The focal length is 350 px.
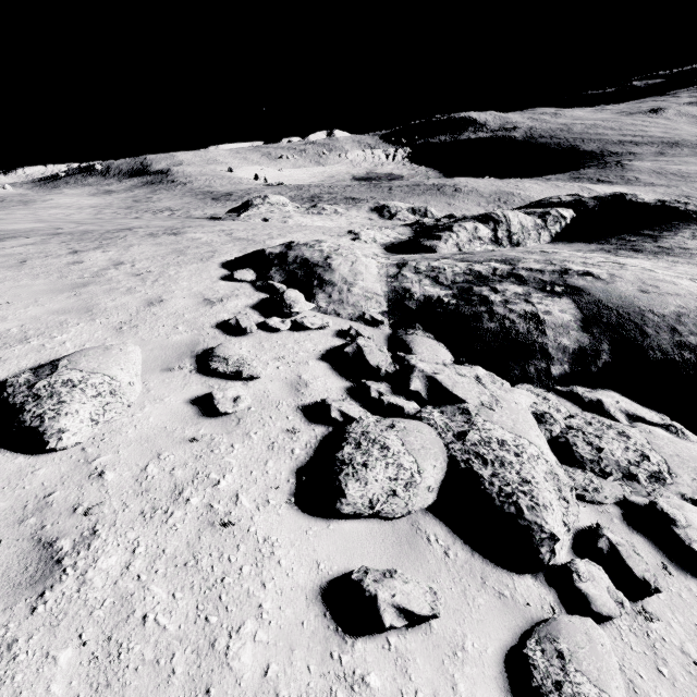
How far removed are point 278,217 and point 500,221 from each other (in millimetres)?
17190

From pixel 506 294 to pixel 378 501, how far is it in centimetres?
670

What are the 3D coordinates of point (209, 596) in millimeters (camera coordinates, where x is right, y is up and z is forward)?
(-1070, -1909, 2686)

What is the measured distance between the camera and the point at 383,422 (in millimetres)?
4688

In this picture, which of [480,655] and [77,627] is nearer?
[77,627]

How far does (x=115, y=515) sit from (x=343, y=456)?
2183 mm

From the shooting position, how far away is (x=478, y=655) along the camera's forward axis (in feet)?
8.72

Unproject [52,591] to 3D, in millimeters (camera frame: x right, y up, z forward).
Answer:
(-2149, -1769, 2533)

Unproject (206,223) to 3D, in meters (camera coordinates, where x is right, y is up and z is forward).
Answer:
(-9.60, 8.43, 23.55)

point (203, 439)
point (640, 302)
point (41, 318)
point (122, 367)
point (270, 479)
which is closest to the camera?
point (270, 479)

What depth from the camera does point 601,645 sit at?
2.75 m

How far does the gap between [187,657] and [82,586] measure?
98 cm

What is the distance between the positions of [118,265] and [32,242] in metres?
5.48

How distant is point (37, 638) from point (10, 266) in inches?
389

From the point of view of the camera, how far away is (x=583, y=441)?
16.1ft

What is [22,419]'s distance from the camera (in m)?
3.63

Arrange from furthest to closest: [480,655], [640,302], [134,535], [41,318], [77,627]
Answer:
1. [640,302]
2. [41,318]
3. [134,535]
4. [480,655]
5. [77,627]

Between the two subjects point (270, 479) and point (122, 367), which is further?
point (122, 367)

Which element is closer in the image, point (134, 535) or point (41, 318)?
point (134, 535)

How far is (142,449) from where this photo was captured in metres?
3.82

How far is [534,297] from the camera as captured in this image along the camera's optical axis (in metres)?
8.22

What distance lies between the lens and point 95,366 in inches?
179

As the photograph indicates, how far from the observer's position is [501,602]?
305 centimetres
